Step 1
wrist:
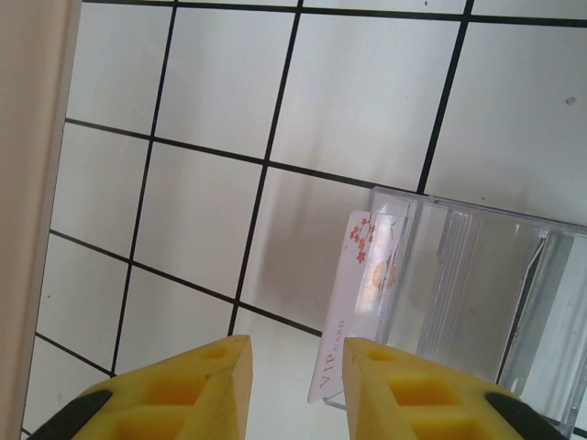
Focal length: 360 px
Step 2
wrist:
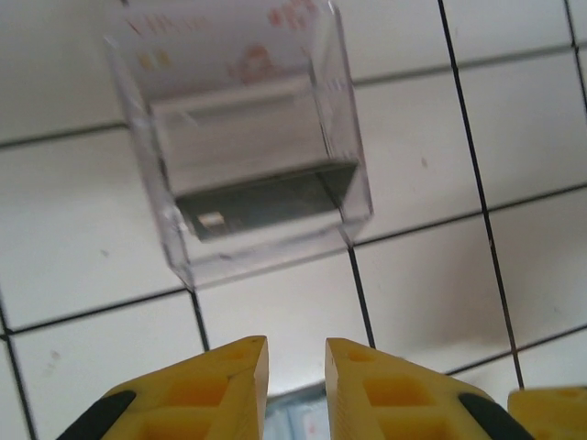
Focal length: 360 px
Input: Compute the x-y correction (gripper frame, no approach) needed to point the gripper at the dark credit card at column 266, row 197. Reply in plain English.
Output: Aiming the tool tip at the dark credit card at column 266, row 197 without moving forward requires 1.4 cm to the left and 0.4 cm up.
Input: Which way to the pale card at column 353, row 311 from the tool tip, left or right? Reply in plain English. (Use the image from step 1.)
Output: The pale card at column 353, row 311 lies to the gripper's right.
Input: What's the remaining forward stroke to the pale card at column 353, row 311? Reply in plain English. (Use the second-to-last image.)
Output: The along-axis distance from the fingertips to the pale card at column 353, row 311 works out to 6.2 cm.
